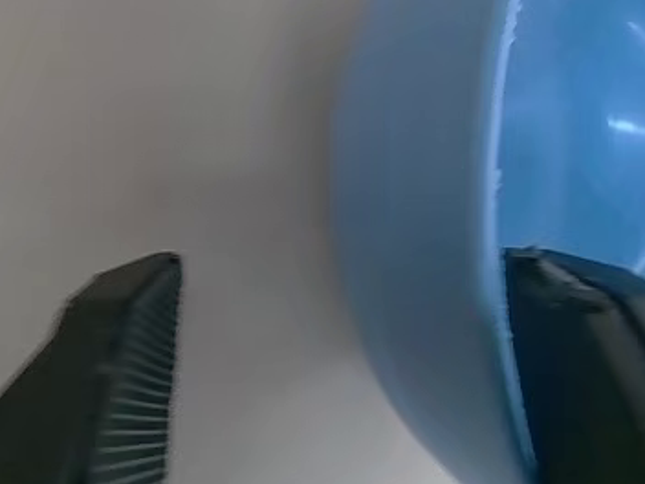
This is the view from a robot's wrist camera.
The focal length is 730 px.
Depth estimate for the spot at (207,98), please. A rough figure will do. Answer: Relative to the camera, the spot at (207,98) sits at a depth of 13 cm.
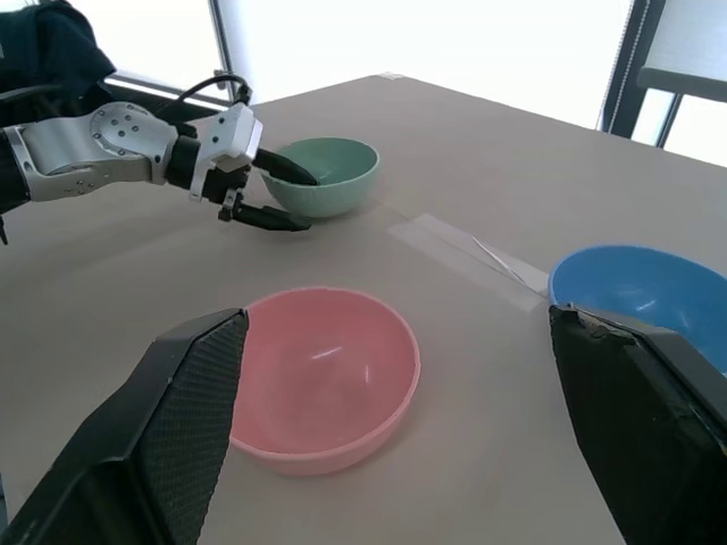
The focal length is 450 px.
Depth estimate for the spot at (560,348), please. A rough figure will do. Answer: Relative to the camera, the spot at (560,348) sits at a depth of 10 cm.
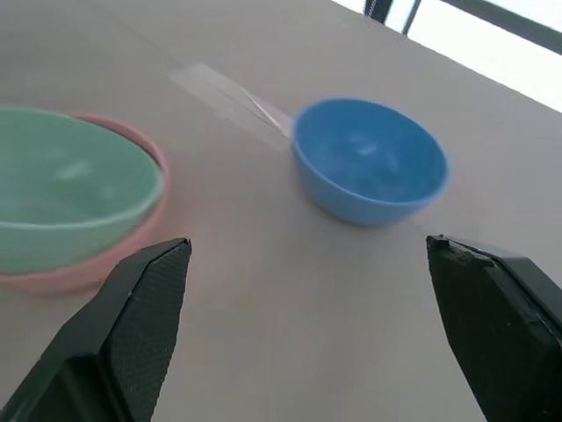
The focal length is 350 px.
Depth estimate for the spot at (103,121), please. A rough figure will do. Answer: Relative to the camera, the spot at (103,121) sits at a depth of 31 cm.
